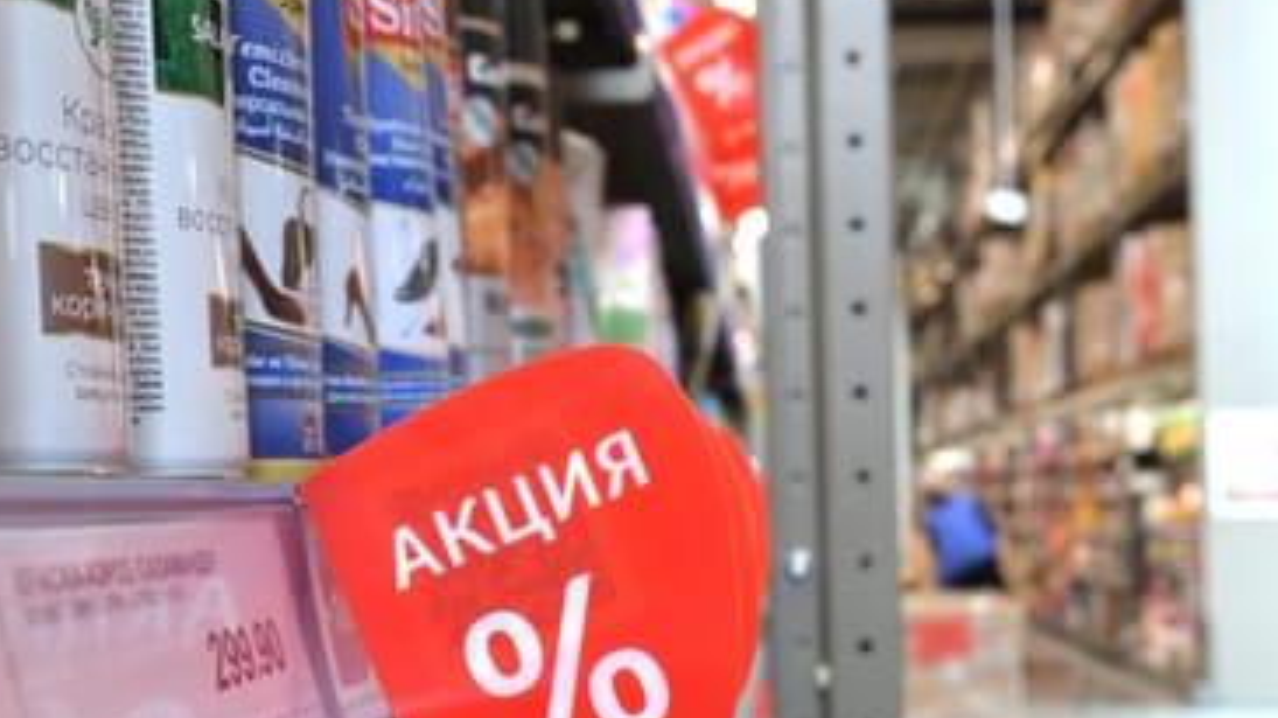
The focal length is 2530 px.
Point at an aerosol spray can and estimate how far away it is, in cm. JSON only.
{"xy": [484, 141], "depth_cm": 99.7}
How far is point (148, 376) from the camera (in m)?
0.653
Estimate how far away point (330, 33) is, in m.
0.764
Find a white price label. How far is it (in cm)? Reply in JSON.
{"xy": [155, 653], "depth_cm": 59.1}
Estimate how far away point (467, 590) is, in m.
0.693
